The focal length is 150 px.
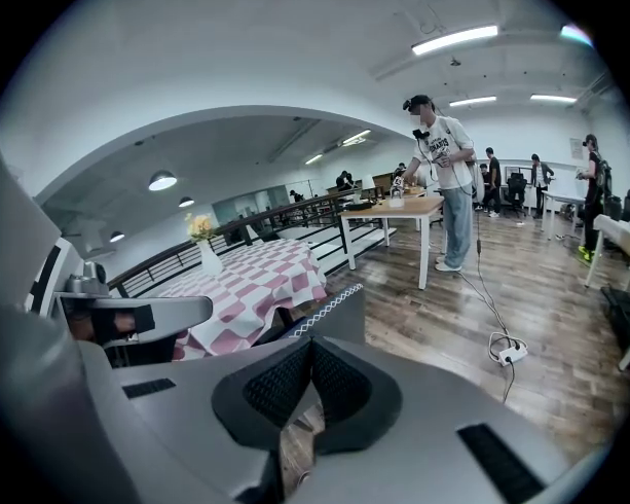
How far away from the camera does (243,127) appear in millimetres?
2979

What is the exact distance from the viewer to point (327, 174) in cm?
599.9

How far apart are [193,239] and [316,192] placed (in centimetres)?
595.2

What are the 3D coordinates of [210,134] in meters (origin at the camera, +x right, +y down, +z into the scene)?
(-2.368, -2.714, 2.674)

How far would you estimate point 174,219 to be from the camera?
389.5 centimetres

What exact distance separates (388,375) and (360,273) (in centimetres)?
191.0

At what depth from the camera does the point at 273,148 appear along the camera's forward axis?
4.85 metres

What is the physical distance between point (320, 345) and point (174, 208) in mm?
5994

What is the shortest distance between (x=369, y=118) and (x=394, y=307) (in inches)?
124.79

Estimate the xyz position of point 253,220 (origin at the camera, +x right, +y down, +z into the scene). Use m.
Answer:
(-0.582, -0.300, 1.403)

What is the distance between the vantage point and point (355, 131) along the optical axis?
4.45 m

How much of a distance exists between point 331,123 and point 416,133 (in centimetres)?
388.2

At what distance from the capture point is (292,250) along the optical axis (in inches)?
32.10

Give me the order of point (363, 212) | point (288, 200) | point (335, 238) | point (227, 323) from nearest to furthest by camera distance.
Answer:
point (227, 323)
point (363, 212)
point (335, 238)
point (288, 200)

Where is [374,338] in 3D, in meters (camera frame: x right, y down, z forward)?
(0.423, 0.610, 0.967)

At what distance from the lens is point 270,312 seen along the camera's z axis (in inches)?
18.25

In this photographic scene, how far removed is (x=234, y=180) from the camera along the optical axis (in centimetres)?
483.9

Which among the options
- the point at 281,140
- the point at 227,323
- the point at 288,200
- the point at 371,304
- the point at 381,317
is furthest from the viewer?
the point at 288,200

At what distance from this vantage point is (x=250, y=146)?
13.426ft

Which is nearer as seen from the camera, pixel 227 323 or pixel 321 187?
pixel 227 323

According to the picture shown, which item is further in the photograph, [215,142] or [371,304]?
[215,142]

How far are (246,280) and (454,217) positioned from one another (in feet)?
5.97

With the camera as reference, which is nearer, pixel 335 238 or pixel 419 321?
pixel 419 321
